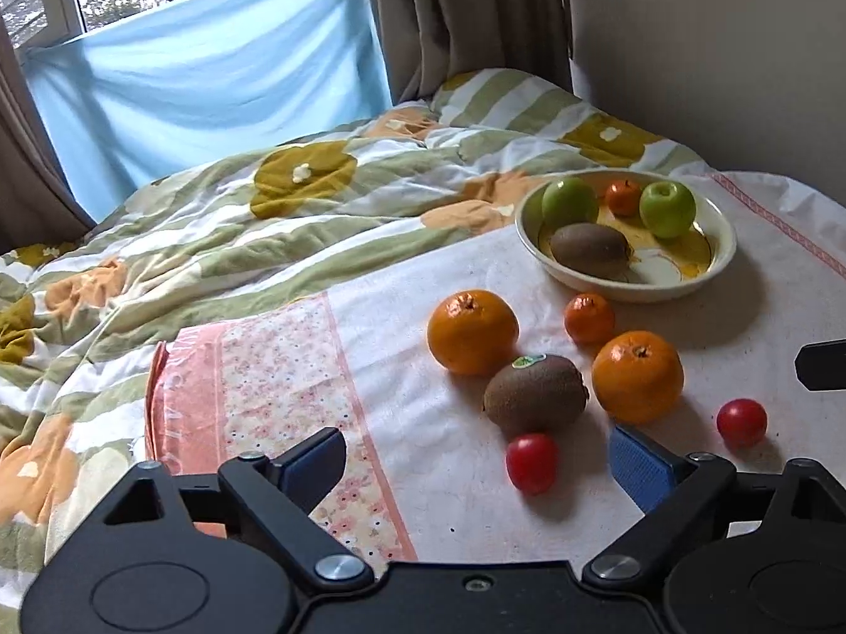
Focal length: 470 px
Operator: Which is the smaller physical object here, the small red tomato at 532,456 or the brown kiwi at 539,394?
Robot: the small red tomato
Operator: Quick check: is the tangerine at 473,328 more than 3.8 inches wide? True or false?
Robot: false
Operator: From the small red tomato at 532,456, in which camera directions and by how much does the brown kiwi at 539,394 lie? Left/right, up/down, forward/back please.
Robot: 0.2 inches right / 1.3 inches up / 0.6 inches forward
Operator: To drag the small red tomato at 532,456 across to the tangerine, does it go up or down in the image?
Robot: up
